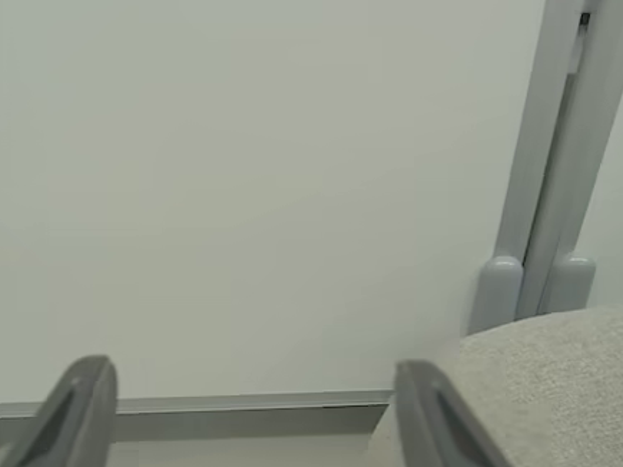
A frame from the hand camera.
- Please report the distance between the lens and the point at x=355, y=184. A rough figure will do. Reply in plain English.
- It's about 62 centimetres away.
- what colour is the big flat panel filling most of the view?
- off-white
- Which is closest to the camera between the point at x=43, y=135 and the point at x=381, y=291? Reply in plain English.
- The point at x=43, y=135, it seems.
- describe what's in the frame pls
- A large plain pale panel with a grey frame fills most of the view, with grey uprights at the right, a rounded beige textured surface at the lower right and two blurry gripper fingers at the bottom.
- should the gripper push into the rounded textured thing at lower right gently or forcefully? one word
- Gently
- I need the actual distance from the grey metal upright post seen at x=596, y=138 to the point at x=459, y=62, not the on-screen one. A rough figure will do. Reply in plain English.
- About 14 centimetres.
